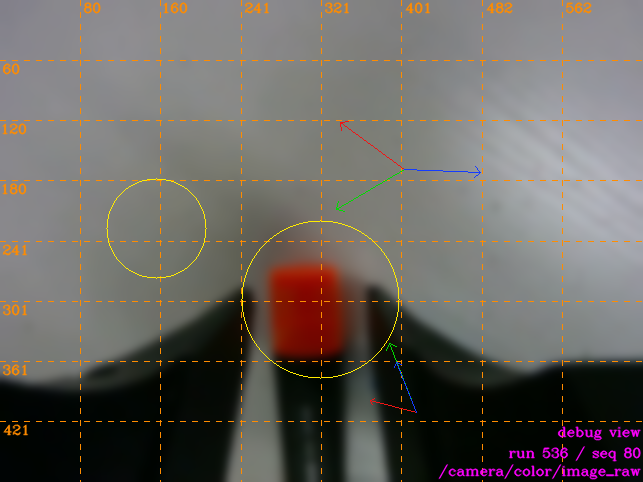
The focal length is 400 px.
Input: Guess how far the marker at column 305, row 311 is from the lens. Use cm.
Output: 14.3
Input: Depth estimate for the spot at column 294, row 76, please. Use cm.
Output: 15.1
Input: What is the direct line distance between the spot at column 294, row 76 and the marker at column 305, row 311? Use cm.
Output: 8.9
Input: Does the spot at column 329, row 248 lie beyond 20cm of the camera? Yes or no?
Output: no
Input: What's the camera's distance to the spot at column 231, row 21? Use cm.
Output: 15.2
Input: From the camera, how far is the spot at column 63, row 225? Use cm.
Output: 17.3
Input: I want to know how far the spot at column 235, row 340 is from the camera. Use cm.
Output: 11.7
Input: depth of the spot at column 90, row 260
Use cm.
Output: 17.3
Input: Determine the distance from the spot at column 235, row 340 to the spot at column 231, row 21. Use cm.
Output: 12.0
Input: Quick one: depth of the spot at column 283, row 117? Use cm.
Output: 15.3
